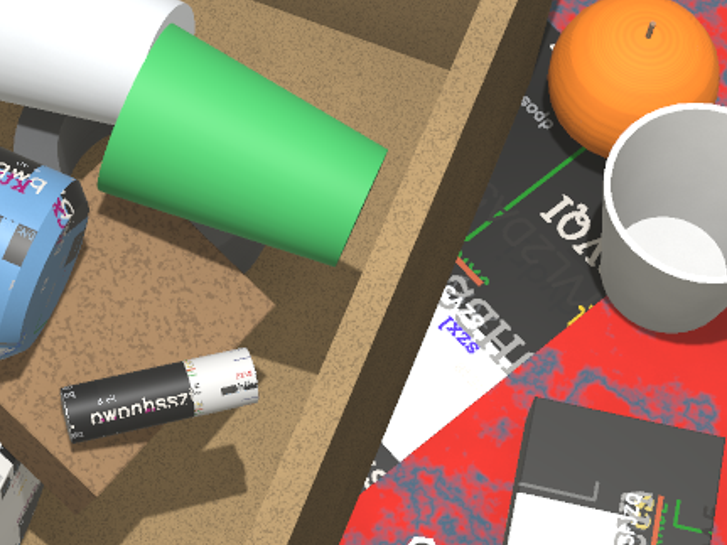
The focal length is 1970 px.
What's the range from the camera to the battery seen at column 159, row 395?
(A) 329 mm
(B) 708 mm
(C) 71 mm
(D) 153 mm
(B) 708 mm
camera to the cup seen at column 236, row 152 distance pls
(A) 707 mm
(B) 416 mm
(A) 707 mm
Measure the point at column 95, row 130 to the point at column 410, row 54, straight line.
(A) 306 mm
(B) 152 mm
(B) 152 mm
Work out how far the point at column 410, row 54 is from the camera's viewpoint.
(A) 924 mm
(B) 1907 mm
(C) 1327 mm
(A) 924 mm
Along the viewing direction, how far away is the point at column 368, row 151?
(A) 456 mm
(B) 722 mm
(B) 722 mm
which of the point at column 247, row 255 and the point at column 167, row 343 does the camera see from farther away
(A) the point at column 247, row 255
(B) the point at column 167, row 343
(A) the point at column 247, row 255
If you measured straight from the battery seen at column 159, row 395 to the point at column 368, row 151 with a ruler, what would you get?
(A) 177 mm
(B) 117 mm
(B) 117 mm
